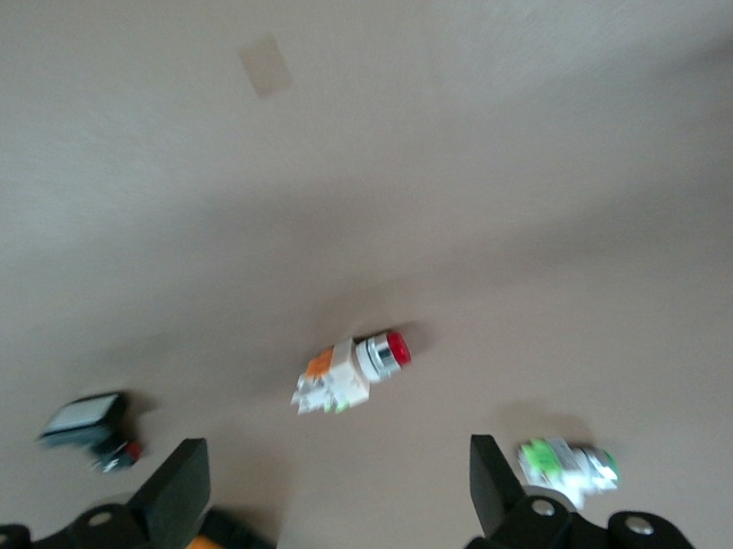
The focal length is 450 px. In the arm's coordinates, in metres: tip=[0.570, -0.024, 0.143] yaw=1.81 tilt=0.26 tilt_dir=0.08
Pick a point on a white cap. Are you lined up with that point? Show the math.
White cap: at (85, 418)
Going straight down, the gripper lands at: (363, 296)
Gap right in the picture ≈ -0.200 m
Gap up in the picture ≈ -0.082 m
Picture right, in the arm's axes = (cos(yaw), sin(yaw)) = (cos(1.81), sin(1.81)) = (-0.237, 0.972)
Picture up, in the arm's axes = (-sin(yaw), cos(yaw)) = (-0.972, -0.237)
Move = gap right * picture right + gap up * picture up = -0.200 * (-0.237, 0.972) + (-0.082) * (-0.972, -0.237) = (0.127, -0.175) m
Goal = tip + move = (0.570, -0.024) + (0.127, -0.175) = (0.697, -0.199) m
Distance to move = sqrt(0.127^2 + (-0.175)^2) = 0.216 m
Lined up (within 0.02 m)? 0.216 >= 0.02, so no
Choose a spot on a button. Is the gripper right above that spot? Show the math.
Button: at (349, 372)
Going straight down, the gripper lands at: (363, 296)
Gap right in the picture ≈ -0.008 m
Gap up in the picture ≈ -0.040 m
Picture right, in the arm's axes = (cos(yaw), sin(yaw)) = (cos(1.81), sin(1.81)) = (-0.237, 0.972)
Picture up, in the arm's axes = (-sin(yaw), cos(yaw)) = (-0.972, -0.237)
Move = gap right * picture right + gap up * picture up = -0.008 * (-0.237, 0.972) + (-0.040) * (-0.972, -0.237) = (0.041, 0.002) m
Goal = tip + move = (0.570, -0.024) + (0.041, 0.002) = (0.611, -0.022) m
Distance to move = sqrt(0.041^2 + 0.002^2) = 0.041 m
Lined up (within 0.02 m)? 0.041 >= 0.02, so no
